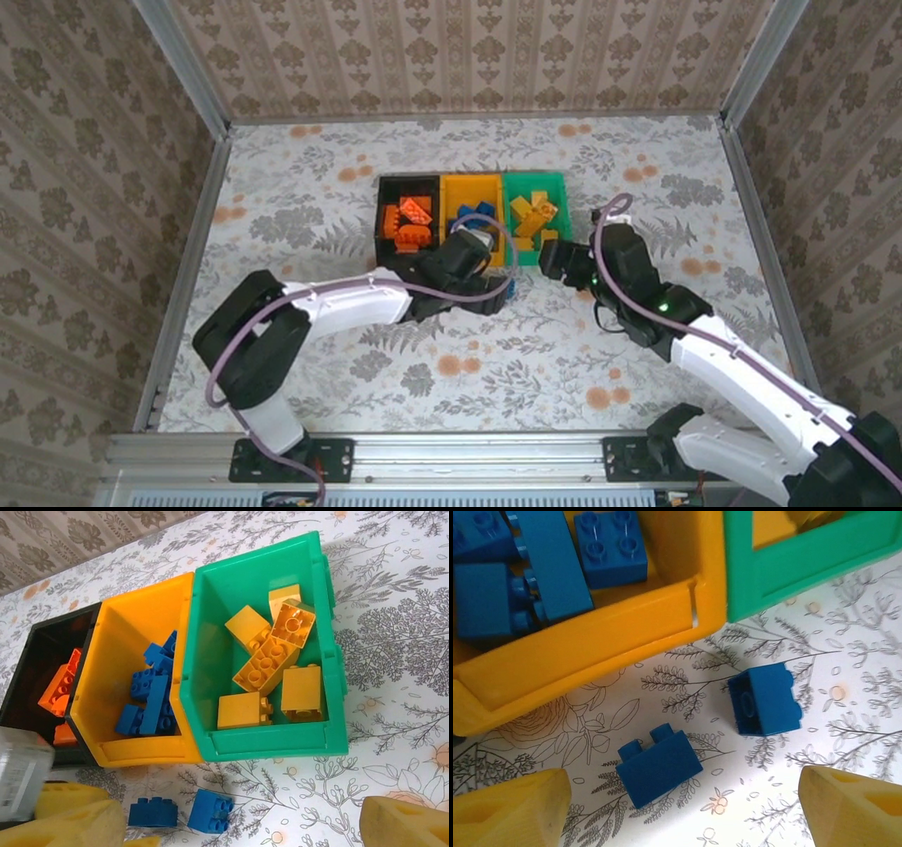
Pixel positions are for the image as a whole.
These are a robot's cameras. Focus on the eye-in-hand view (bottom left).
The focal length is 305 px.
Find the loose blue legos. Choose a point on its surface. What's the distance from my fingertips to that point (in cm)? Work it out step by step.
Where the fingertips would meet: at (242, 812), depth ≈ 9.3 cm
Loose blue legos: at (153, 812), depth ≈ 26.7 cm
Forward = object depth − fingertip depth = 26.7 − 9.3 = 17.4 cm
Right of the fingertips ≈ -7.6 cm
Down from the fingertips ≈ 6.6 cm
Straight-line distance = √(forward² + right² + down²) = √(17.4² + (-7.6)² + 6.6²) = 20.1 cm
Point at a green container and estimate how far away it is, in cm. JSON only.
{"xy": [272, 740], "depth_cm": 23.7}
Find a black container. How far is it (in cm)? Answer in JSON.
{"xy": [19, 697], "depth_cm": 35.0}
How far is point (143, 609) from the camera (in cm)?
33.6
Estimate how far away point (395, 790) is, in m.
0.225
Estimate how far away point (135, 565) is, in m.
0.494
